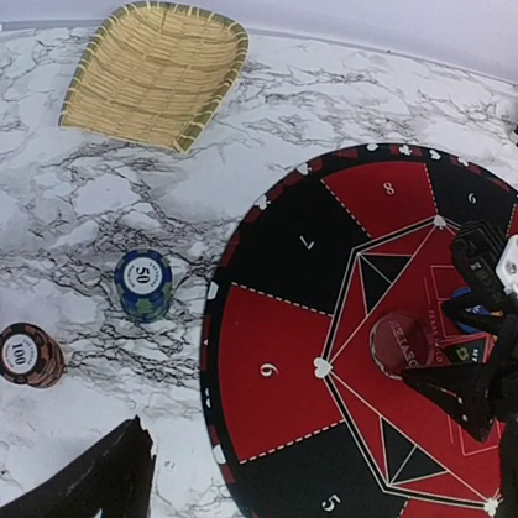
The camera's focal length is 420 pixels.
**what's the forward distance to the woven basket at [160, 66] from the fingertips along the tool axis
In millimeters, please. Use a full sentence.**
Along the tool axis, the woven basket at [160, 66] sits beyond the tool tip by 384 millimeters.

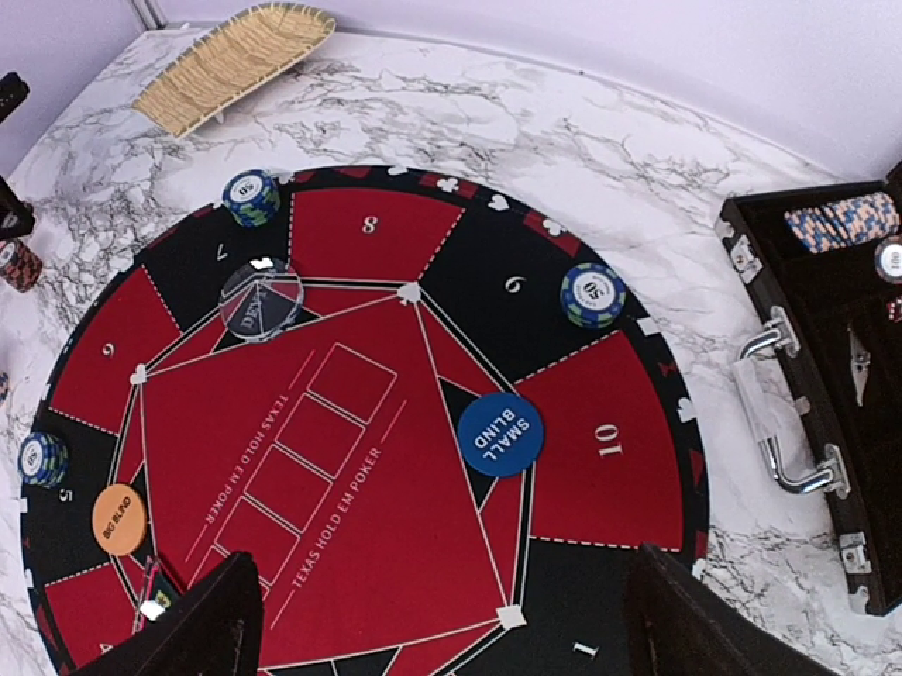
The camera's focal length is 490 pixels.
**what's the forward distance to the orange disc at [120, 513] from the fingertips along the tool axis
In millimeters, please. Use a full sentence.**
Along the tool axis, the orange disc at [120, 513] sits beyond the tool tip by 120 millimeters.

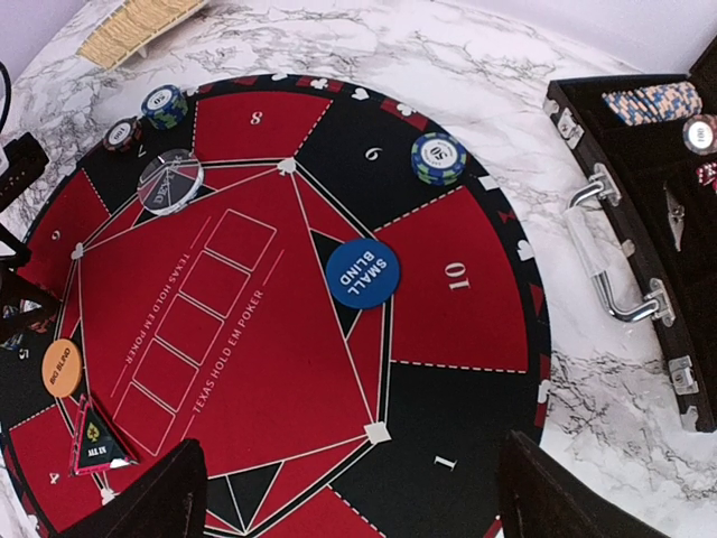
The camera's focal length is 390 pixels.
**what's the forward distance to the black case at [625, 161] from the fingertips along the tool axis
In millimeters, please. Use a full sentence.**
Along the tool axis, the black case at [625, 161] sits beyond the tool tip by 195 millimeters.

